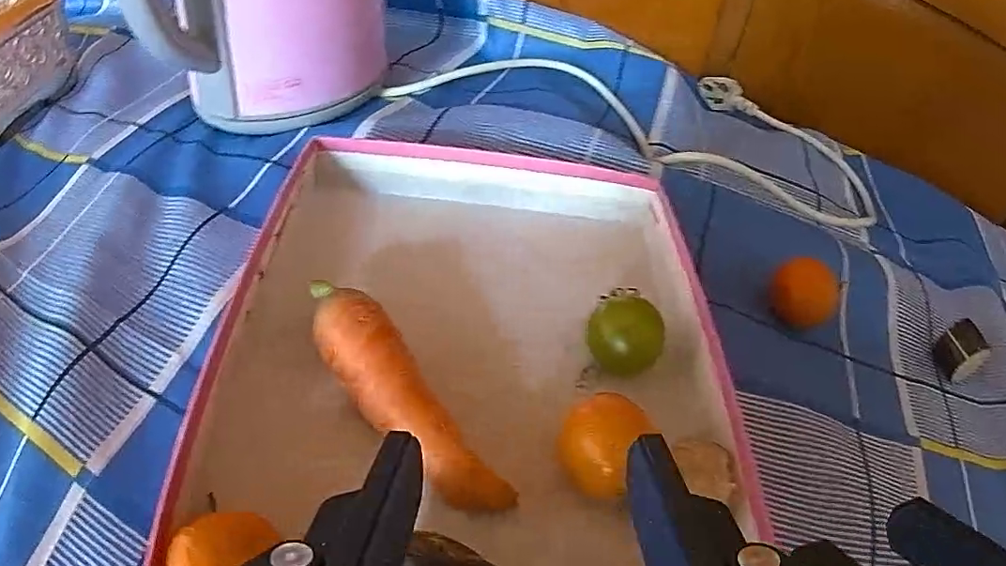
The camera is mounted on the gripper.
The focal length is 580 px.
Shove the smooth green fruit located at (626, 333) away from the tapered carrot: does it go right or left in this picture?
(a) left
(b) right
(b) right
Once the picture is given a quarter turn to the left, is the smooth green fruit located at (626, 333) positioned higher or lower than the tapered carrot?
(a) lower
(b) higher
(b) higher
